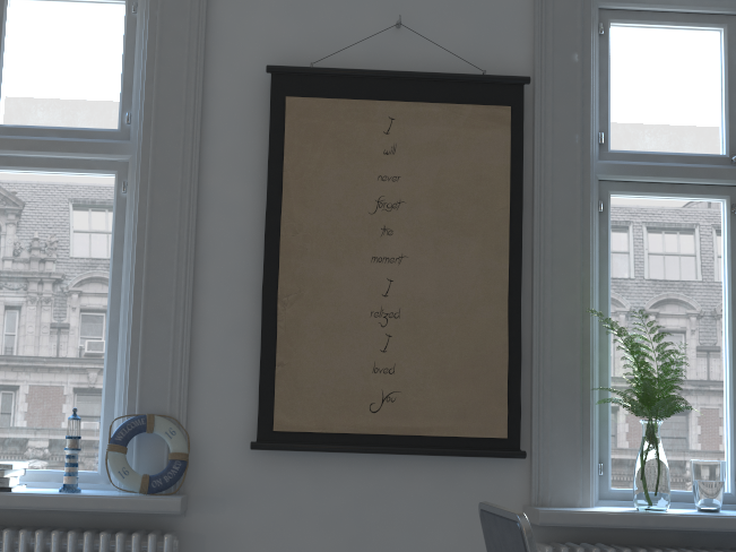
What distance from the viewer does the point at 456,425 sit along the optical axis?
288 cm

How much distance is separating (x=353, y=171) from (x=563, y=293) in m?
0.72

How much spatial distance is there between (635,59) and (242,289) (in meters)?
1.46

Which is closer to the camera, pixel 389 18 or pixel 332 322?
pixel 332 322

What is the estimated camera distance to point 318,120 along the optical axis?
2986 millimetres

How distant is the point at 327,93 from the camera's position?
3.00 metres

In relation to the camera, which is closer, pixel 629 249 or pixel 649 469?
pixel 649 469

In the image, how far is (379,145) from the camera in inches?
118

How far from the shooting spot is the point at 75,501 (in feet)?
8.57

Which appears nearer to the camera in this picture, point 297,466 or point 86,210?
point 297,466

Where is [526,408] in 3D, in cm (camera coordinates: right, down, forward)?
(46, 39, 294)

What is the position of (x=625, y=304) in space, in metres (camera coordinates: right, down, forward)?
(0.80, 0.09, 3.15)

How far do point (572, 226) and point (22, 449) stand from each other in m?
1.77

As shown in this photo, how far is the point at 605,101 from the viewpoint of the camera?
3224 millimetres

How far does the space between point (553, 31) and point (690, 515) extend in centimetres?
148

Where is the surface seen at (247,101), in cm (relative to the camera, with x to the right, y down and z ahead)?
(-36, -52, 303)

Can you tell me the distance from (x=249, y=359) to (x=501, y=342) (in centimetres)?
74

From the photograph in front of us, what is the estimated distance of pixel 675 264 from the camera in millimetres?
3181

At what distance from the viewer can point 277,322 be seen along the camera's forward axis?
2881 mm

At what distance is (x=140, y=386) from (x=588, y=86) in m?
1.61

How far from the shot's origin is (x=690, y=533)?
2.89 meters
